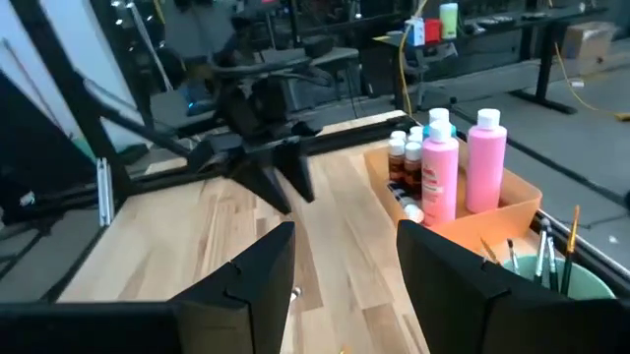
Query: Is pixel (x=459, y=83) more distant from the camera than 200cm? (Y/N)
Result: Y.
